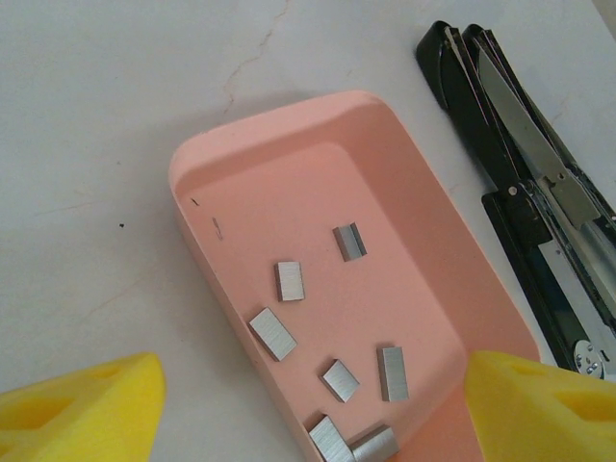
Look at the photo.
Given the gripper's current pointing direction, how far ahead of the fingertips is the pink tray at [241, 164]? Round it.
0.13m
Aligning with the pink tray at [241, 164]. Lateral correction? Vertical correction? Round it.
left: 0.04m, up: 0.02m
